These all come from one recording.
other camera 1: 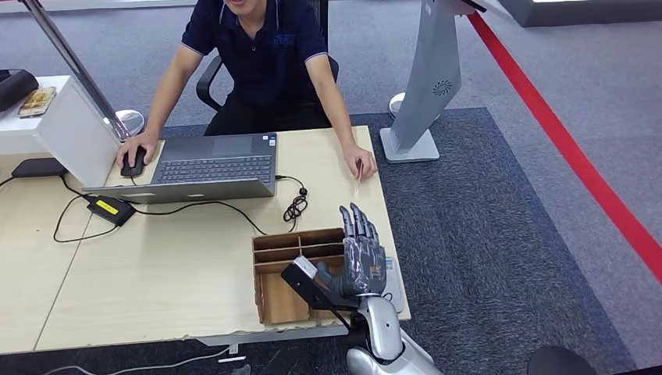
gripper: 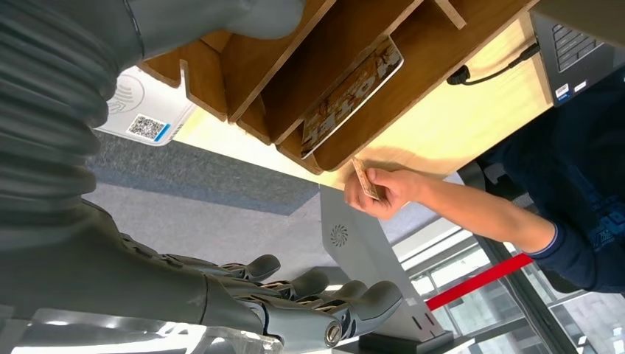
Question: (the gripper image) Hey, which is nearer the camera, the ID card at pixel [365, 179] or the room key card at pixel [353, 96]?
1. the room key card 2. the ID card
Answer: 1

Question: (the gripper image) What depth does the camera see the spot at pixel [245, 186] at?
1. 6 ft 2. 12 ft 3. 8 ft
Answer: 1

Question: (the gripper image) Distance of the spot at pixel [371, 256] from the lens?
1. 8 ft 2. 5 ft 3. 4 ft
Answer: 3

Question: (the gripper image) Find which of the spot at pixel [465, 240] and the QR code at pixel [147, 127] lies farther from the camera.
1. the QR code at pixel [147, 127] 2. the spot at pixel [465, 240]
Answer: 2

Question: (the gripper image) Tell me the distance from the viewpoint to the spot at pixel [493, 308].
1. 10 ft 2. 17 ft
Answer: 1

